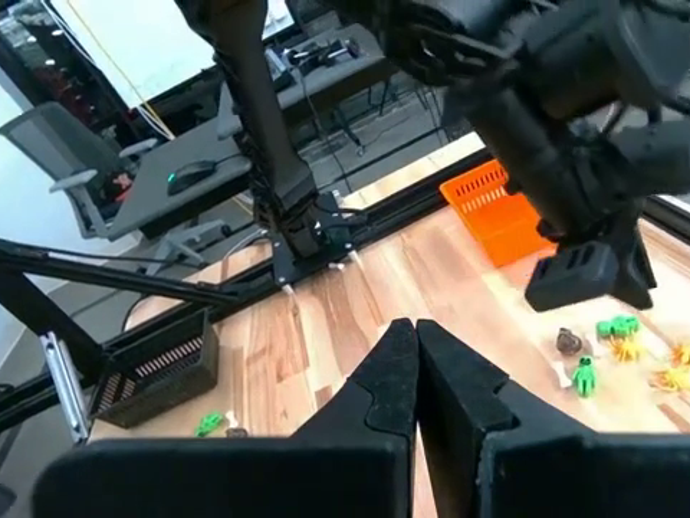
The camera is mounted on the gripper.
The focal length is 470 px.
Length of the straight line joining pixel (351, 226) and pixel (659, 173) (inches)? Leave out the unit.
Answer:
18.3
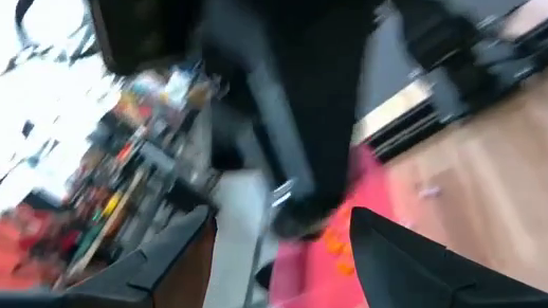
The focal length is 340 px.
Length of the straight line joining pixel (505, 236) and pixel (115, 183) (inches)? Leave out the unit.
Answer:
160.2
